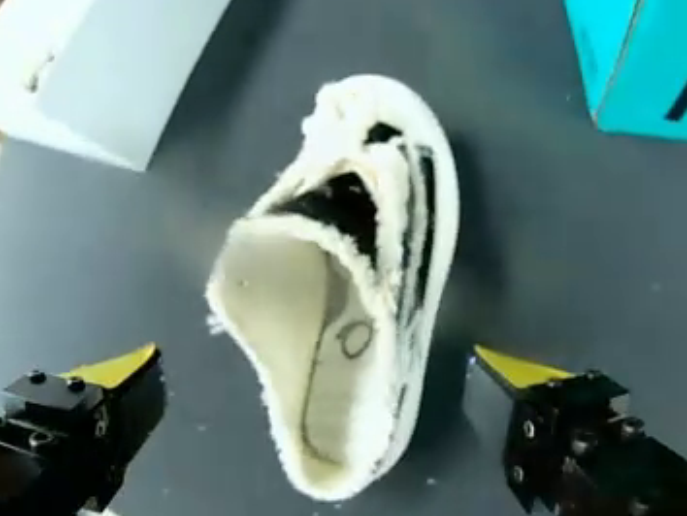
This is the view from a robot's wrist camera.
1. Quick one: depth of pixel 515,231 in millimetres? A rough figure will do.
approx. 248mm
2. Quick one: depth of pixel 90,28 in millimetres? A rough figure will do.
approx. 249mm
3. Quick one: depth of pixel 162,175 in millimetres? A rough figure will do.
approx. 352mm
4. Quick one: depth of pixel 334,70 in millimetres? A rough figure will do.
approx. 316mm
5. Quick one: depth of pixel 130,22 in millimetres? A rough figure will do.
approx. 283mm
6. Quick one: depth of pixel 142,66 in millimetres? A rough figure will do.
approx. 316mm
